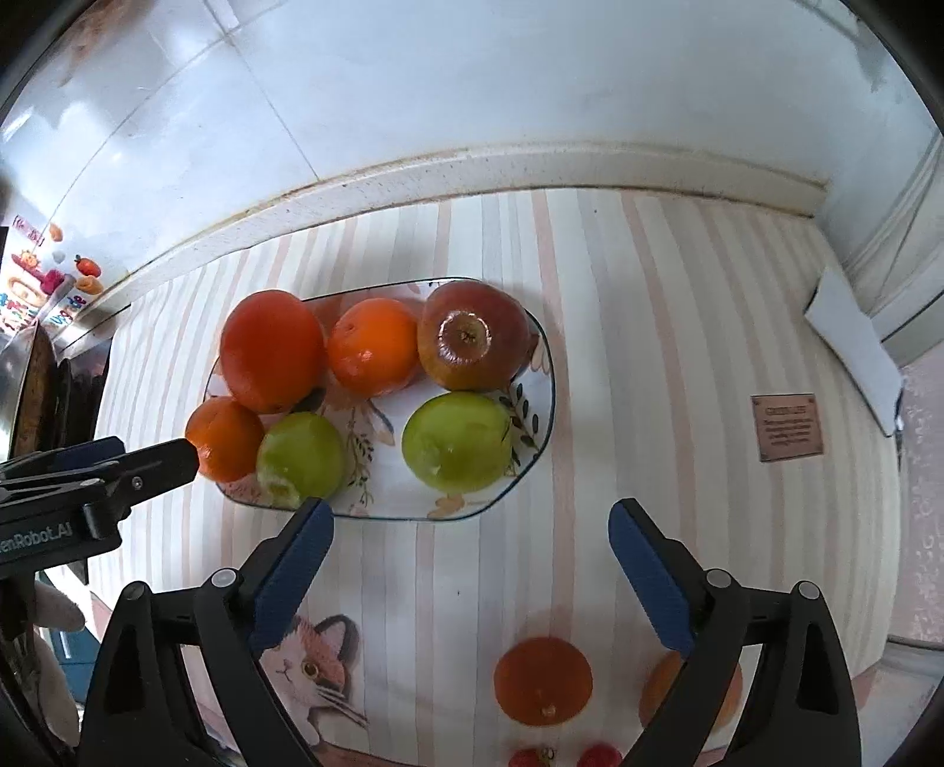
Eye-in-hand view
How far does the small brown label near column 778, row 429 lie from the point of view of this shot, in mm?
195 millimetres
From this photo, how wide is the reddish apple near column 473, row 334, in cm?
6.1 centimetres
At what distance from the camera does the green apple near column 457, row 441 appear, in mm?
176 millimetres
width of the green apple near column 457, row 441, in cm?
5.6 centimetres
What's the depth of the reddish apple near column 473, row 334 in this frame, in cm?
18.1 centimetres
